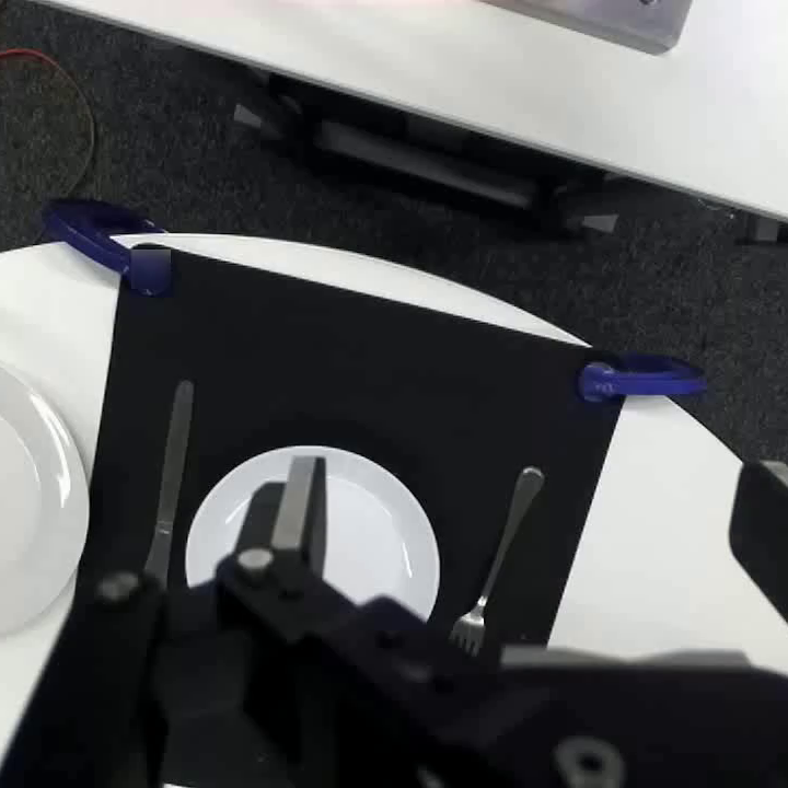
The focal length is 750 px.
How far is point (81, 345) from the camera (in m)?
0.553
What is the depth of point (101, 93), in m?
1.237
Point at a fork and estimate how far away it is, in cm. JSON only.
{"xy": [520, 499], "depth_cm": 55.9}
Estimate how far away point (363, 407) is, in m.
0.551
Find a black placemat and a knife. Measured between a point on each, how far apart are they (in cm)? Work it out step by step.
Black placemat: at (321, 364), depth ~ 54.7 cm
Knife: at (180, 423), depth ~ 55.9 cm
Offset in the image plane ~ 11.5 cm
Depth offset = 55.9 - 54.7 = 1.2 cm
Straight-line distance = sqrt(offset in the image plane**2 + depth offset**2) = sqrt(11.5**2 + 1.2**2) = 11.6 cm
